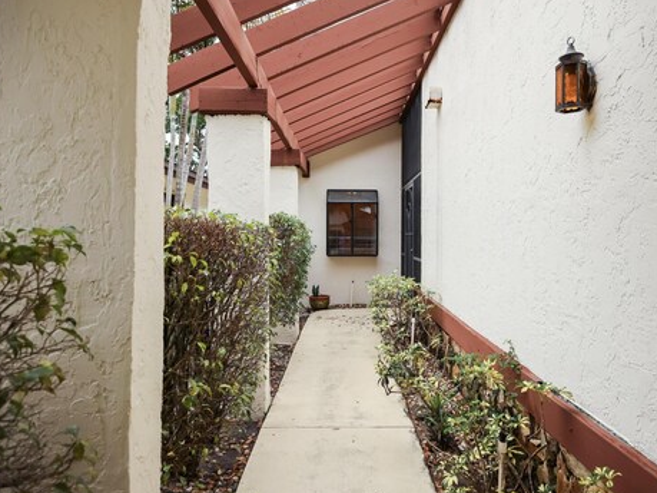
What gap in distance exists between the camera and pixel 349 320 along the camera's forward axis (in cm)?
880

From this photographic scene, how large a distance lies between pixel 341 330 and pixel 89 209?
651cm

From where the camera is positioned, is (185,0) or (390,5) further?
(185,0)

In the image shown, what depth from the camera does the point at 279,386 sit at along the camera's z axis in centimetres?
518

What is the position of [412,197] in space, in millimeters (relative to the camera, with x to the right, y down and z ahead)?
(1478, -854, 7957)

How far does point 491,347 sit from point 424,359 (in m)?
1.26

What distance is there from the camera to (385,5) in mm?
4588

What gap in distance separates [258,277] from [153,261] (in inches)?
78.2

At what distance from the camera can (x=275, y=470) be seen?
130 inches

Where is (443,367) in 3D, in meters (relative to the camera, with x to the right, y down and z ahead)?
(1.36, 1.42, 5.39)

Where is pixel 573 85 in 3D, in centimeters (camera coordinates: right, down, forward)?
(113, -74, 204)

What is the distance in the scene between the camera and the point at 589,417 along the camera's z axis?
2025mm

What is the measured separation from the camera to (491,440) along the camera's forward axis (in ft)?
8.14

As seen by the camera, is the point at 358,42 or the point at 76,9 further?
the point at 358,42

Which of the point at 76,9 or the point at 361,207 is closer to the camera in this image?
the point at 76,9

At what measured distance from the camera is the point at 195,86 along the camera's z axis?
177 inches

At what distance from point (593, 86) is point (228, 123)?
10.9 ft

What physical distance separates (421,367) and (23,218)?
3.68 m

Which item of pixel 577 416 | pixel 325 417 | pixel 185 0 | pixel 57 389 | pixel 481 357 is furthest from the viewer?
pixel 185 0

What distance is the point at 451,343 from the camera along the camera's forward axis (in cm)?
493

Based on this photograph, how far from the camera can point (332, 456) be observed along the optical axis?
350 cm

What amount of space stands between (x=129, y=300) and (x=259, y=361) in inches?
95.0

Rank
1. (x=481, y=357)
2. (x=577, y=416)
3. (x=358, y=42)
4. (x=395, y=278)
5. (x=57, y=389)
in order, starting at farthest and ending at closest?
1. (x=395, y=278)
2. (x=358, y=42)
3. (x=481, y=357)
4. (x=577, y=416)
5. (x=57, y=389)
